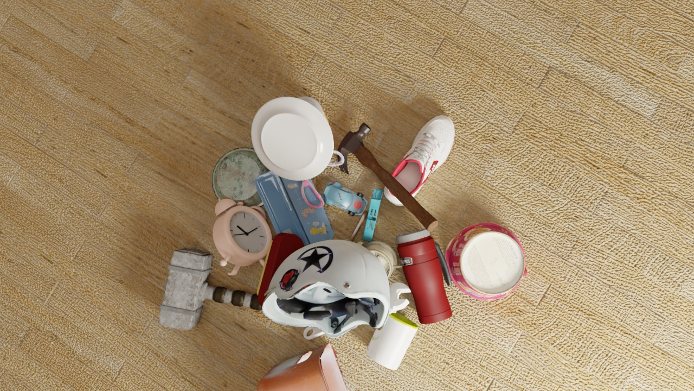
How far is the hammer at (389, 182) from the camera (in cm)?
108.5
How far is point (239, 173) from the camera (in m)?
1.169
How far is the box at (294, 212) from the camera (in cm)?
115.5
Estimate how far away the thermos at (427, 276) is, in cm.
111.8
